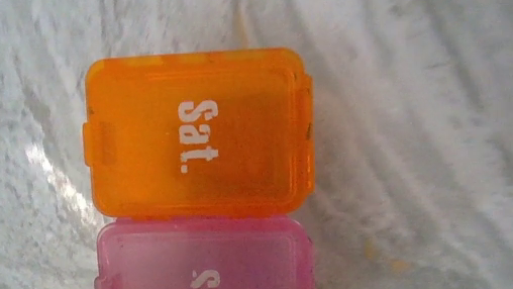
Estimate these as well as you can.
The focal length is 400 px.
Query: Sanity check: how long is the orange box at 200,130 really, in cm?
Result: 4.0
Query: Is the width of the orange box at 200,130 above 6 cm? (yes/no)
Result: No
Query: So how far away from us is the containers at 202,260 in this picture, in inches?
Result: 2.8
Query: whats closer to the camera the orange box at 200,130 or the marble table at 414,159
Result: orange box
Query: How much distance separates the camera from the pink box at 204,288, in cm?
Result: 7.2
